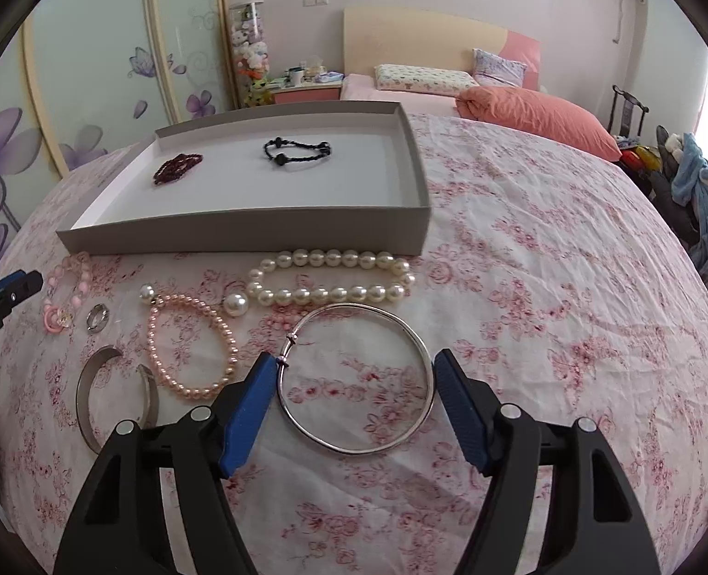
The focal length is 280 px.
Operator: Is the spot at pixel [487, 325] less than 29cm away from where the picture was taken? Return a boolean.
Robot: True
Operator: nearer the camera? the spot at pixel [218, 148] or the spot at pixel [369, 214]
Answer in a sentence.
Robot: Of the spot at pixel [218, 148] and the spot at pixel [369, 214], the one in front from the camera's view is the spot at pixel [369, 214].
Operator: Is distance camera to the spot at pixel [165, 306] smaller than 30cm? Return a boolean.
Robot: True
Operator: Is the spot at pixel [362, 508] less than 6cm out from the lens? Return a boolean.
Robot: False
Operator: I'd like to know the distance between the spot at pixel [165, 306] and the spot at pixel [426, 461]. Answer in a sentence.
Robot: The estimated distance from the spot at pixel [426, 461] to the spot at pixel [165, 306] is 16.1cm.
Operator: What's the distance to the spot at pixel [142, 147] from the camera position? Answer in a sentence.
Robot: Looking through the camera, the spot at pixel [142, 147] is about 25.9cm away.
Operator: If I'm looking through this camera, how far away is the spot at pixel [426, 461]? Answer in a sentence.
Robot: The picture puts the spot at pixel [426, 461] at a depth of 9.6cm.
